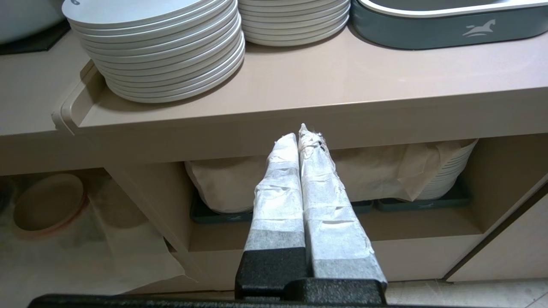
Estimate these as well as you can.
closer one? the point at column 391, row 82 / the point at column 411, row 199 the point at column 391, row 82
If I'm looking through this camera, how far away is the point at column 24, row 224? 773 millimetres
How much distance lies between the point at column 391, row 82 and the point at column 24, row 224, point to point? 1009 millimetres
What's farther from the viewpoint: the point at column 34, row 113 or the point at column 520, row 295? the point at column 520, row 295
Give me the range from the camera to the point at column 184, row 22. 336 millimetres
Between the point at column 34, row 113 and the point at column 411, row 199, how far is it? 783 millimetres
